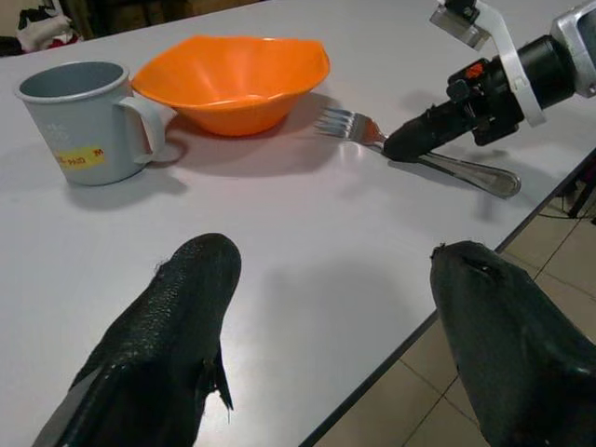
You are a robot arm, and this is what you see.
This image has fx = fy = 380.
(1) How long is the mug at [78, 120]?
Solution: About 4.1 inches
(2) How wide does the hand have to open to take the mug at [78, 120]?
Solution: About 2.8 inches
(3) Find the depth of the mug at [78, 120].
Solution: About 10.4 inches
